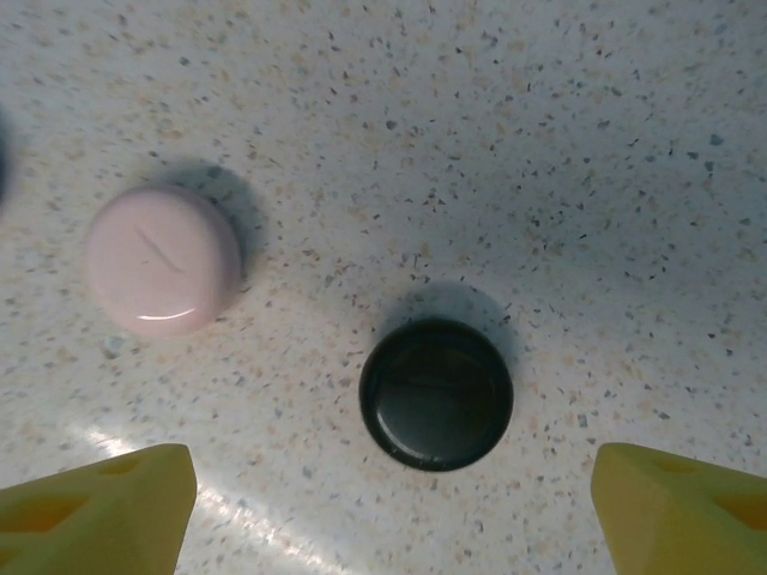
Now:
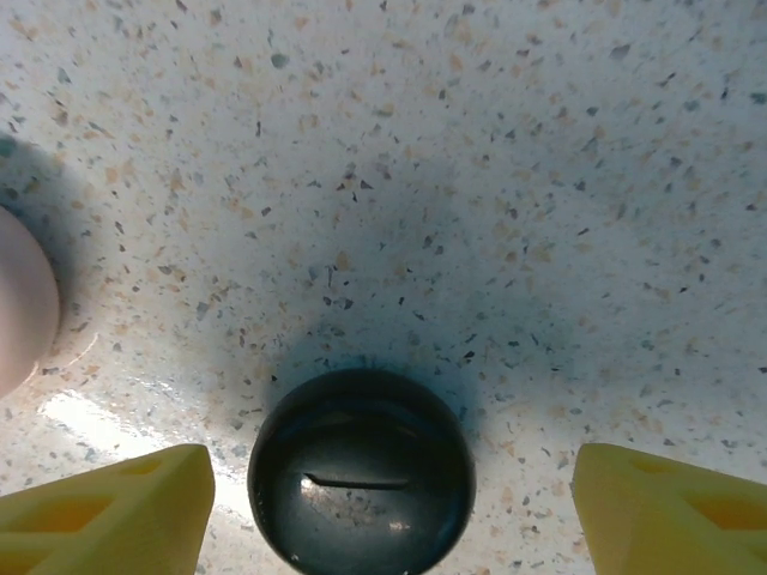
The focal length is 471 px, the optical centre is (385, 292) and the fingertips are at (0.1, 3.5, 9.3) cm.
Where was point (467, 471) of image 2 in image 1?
[508, 386]
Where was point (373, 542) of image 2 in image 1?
[443, 420]
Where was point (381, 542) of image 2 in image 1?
[448, 420]
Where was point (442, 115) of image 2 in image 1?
[492, 160]
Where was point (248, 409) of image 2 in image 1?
[354, 351]
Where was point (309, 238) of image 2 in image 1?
[403, 235]
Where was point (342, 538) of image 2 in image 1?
[421, 422]
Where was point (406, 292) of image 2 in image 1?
[466, 273]
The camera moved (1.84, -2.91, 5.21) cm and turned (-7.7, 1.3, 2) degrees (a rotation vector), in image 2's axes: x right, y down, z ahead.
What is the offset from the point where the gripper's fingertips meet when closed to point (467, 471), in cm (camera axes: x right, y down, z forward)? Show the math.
Same point in image 1: (508, 386)
Lens distortion: small
Without the rotation = (508, 386) rotated by (7.7, -1.3, -2) degrees = (497, 317)
Disparity in y = 317 - 471 = -154 px
Pixels from centre = 317 - 292 = 25 px
Depth = (focal length * move down - pixels from centre * move ahead) / disparity = (471 * (-2.91) - 25 * 5.21) / (-154) = (-1370.61 - 130.25) / (-154) = -1500.86 / (-154) = 9.7 cm
Right of the camera = (x - centre x) * depth / focal length = (467 - 385) * 9.7 / 471 = 1.7 cm
Down from the camera = (y - centre y) * depth / focal length = (471 - 292) * 9.7 / 471 = 3.7 cm
From the fingertips = (right, down, depth) - fingertips = (1.7, 3.7, 9.7) - (0.1, 3.5, 9.3) = (1.6, 0.2, 0.4) cm
Would closing now pinch that exact spot? yes
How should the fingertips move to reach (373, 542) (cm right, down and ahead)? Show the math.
Same point in image 1: (443, 420)
Lens distortion: small
Without the rotation = (443, 420) rotated by (7.7, -1.3, -2) degrees = (434, 352)
Disparity in y = 352 - 542 = -190 px
Pixels from centre = 352 - 292 = 60 px
Depth = (focal length * move down - pixels from centre * move ahead) / disparity = (471 * (-2.91) - 60 * 5.21) / (-190) = (-1370.61 - 312.6) / (-190) = -1683.21 / (-190) = 8.9 cm
Right of the camera = (x - centre x) * depth / focal length = (373 - 385) * 8.9 / 471 = -0.2 cm
Down from the camera = (y - centre y) * depth / focal length = (542 - 292) * 8.9 / 471 = 4.7 cm
From the fingertips = (right, down, depth) - fingertips = (-0.2, 4.7, 8.9) - (0.1, 3.5, 9.3) = (-0.3, 1.2, -0.4) cm
Would closing now pinch that exact spot? yes
